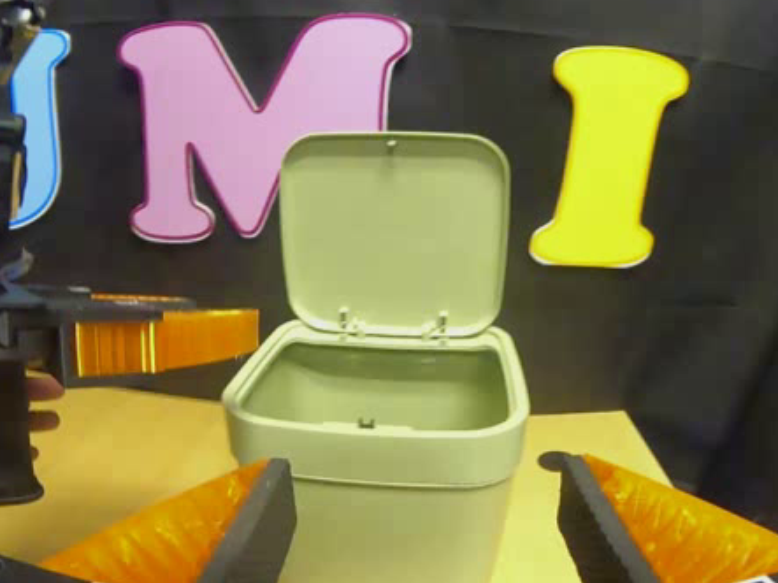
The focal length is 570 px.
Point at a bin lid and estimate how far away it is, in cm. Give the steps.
Location: (394, 195)
Endpoints: (281, 231), (505, 235)
Span in pixels = sqrt((505 - 281)^2 + (235 - 231)^2) = 224 px
Physical span: about 19.4 cm
Depth = focal length * physical span / span in pixels = 570 * 19.4 / 224 = 49.4 cm
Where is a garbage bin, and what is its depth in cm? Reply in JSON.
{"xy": [378, 392], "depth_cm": 54.1}
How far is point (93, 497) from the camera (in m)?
0.53
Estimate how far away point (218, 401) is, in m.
0.81
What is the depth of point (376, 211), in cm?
47.3
